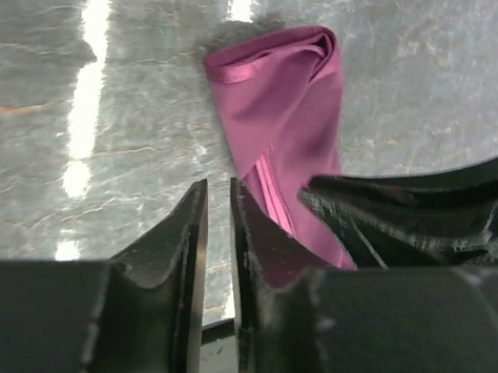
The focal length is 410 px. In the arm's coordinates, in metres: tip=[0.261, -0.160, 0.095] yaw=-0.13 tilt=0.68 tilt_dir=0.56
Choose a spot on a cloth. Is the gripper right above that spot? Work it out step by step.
Cloth: at (275, 83)
Spot straight below the gripper: (130, 108)
Error right in the image ≈ 0.074 m
Error up in the image ≈ 0.009 m
Image right, in the arm's axes = (cos(yaw), sin(yaw)) = (cos(-0.13), sin(-0.13)) = (0.992, -0.130)
Image up, in the arm's axes = (-sin(yaw), cos(yaw)) = (0.130, 0.992)
Move = error right · image right + error up · image up = 0.074 · (0.992, -0.130) + 0.009 · (0.130, 0.992) = (0.075, -0.001) m
New position = tip + move = (0.261, -0.160) + (0.075, -0.001) = (0.336, -0.161) m
Length of the move = √(0.075² + (-0.001)²) = 0.075 m
Lined up (within 0.02 m)? 0.075 ≥ 0.02, so no
